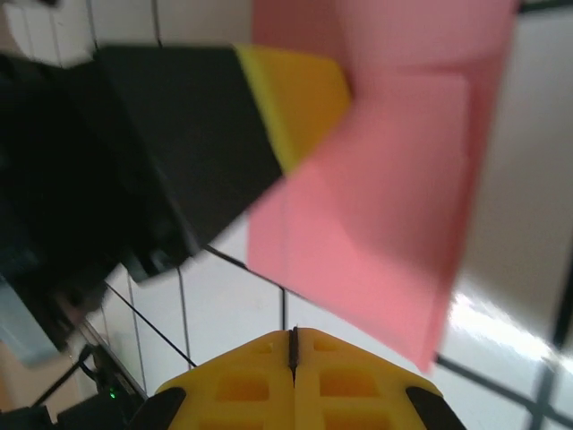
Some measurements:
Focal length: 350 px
[request] Is the camera closer to the paper seen at (385, 180) than to the spot at (312, 377)?
1. No
2. Yes
[reply] 1
[request] Say which is more distant from the camera: the spot at (369, 45) or the spot at (79, 82).
1. the spot at (369, 45)
2. the spot at (79, 82)
[reply] 1
[request] Could you estimate how far the spot at (342, 112) is from the camera?
1. 0.110 meters
2. 0.063 meters
[reply] 1
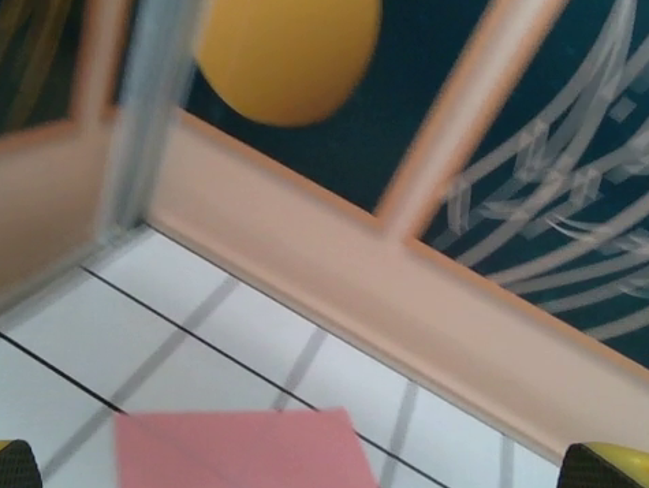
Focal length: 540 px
[request] Is the camera closer to the spot at (506, 252) than to the spot at (238, 408)?
1. Yes
2. No
[reply] 2
[request] Say which is more distant from the camera: the spot at (51, 367) or the spot at (126, 246).
1. the spot at (51, 367)
2. the spot at (126, 246)
[reply] 2
[request] Could you estimate how far the spot at (507, 122) is from the camera?
1. 0.222 meters
2. 0.440 meters
3. 0.112 meters
4. 0.057 meters
[reply] 2
